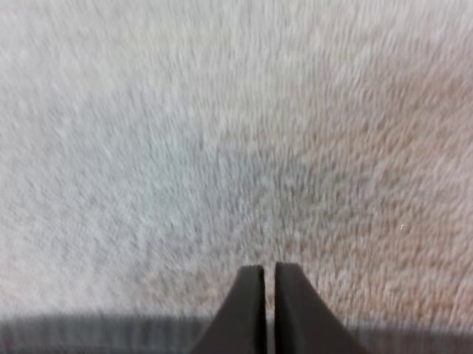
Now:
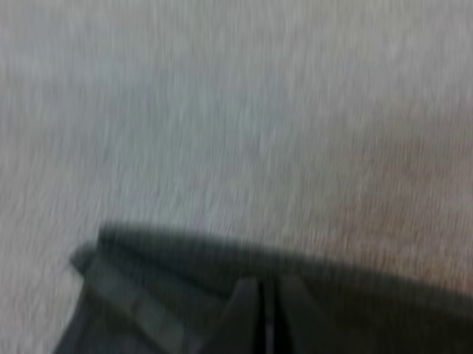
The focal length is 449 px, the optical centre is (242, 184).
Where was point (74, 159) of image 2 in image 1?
out of view
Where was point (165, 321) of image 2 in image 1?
out of view
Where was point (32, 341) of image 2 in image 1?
out of view
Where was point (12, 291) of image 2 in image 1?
out of view
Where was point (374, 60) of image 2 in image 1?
out of view
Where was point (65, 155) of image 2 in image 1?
out of view
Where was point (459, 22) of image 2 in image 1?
out of view
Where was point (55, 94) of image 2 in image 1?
out of view
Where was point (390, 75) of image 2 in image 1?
out of view
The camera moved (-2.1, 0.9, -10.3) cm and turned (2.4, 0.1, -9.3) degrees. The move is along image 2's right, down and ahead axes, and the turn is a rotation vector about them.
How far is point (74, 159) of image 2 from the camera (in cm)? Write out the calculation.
Same point in image 1: out of view, so can't triangulate
Depth by eye ≈ 30.4 cm
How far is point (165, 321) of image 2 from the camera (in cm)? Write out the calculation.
Same point in image 1: out of view, so can't triangulate
Depth by eye ≈ 26.8 cm
